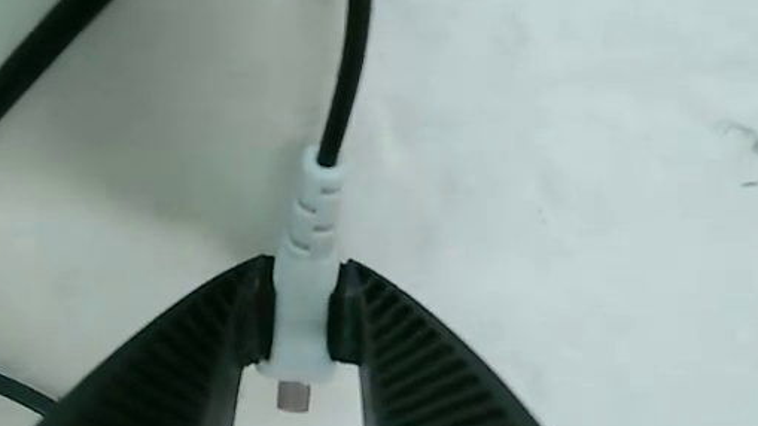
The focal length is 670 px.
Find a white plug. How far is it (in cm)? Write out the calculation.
Position in the image: (306, 264)
Edges: (276, 261), (338, 271)
Apparent size = √((338 - 276)² + (271 - 261)²) = 63 px
True size ≈ 1.2 cm
Depth = focal length × true size / apparent size = 670 × 1.2 / 63 = 12.8 cm
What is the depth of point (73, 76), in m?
0.112
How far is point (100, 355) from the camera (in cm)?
15.9
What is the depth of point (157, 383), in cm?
9.5
